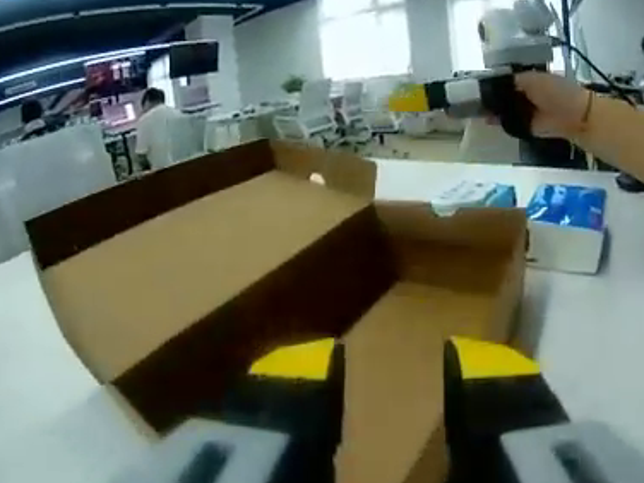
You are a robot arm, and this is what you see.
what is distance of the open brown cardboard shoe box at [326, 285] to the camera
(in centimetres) Approximately 30.4 centimetres.
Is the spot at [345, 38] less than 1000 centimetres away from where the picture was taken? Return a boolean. True
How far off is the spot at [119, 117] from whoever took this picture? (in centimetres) Around 279.0 centimetres.
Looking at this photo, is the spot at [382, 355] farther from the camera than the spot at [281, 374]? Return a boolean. True
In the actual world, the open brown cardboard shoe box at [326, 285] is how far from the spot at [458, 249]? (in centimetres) That's roughly 12.6 centimetres.
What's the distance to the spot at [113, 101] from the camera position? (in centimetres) About 270.1 centimetres from the camera.
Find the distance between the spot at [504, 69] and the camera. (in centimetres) Looks like 27.0 centimetres.
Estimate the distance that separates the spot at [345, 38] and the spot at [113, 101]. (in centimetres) 344.0 centimetres or so.
